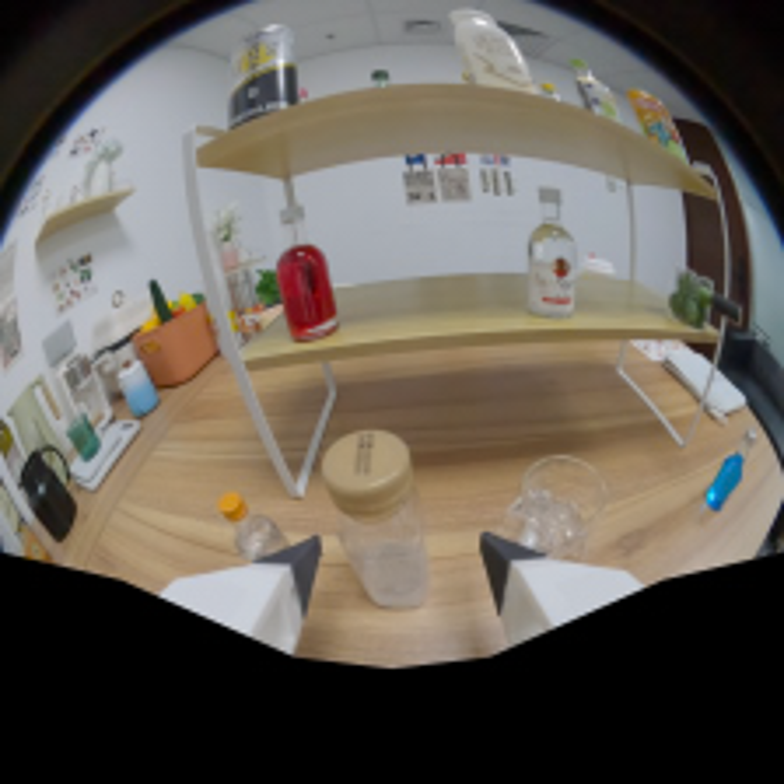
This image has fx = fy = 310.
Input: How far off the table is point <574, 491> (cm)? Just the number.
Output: 5.3
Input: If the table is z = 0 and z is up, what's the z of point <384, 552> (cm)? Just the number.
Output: 10.3
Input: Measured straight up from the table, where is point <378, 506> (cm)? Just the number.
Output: 13.7
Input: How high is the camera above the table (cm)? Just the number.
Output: 23.4
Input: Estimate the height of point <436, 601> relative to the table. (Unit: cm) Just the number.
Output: 0.0
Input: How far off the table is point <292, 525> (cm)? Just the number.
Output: 0.0
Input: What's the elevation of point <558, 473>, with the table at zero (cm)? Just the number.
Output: 6.4
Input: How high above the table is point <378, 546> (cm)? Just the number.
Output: 10.9
